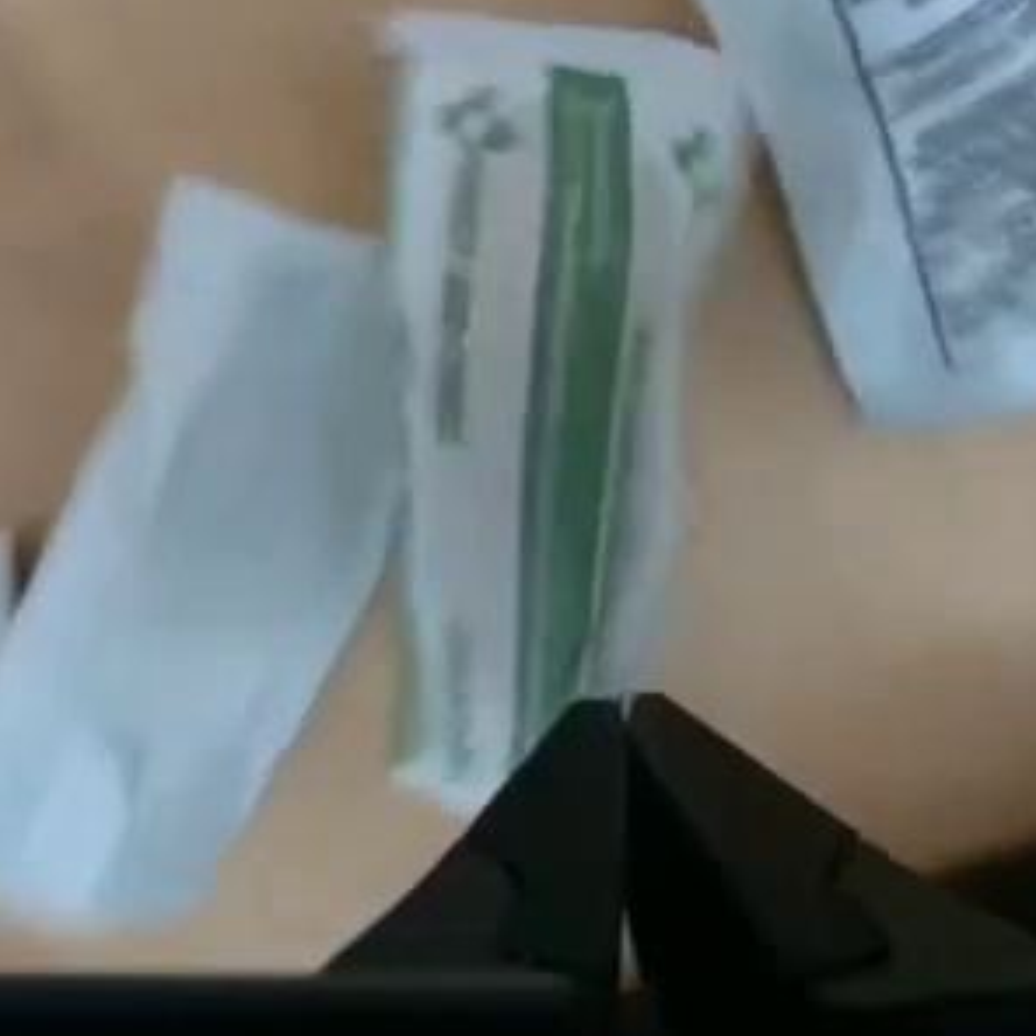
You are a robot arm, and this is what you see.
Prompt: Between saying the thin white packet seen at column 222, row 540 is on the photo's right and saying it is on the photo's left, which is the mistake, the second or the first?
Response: the first

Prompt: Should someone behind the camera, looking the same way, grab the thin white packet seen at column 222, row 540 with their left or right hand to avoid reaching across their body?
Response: left

